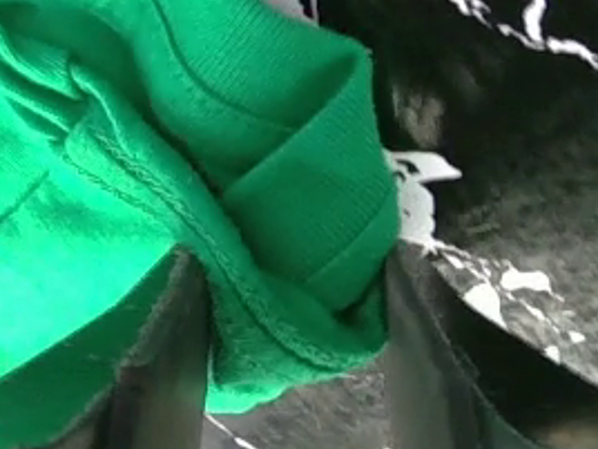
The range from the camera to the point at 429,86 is 12.8 cm.
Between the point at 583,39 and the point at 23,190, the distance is 10.1 cm.
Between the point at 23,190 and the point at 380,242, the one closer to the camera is the point at 380,242.
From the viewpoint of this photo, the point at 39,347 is 19.0 cm away.
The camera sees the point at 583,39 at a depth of 11.4 cm.
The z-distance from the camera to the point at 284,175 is 13.0 cm.
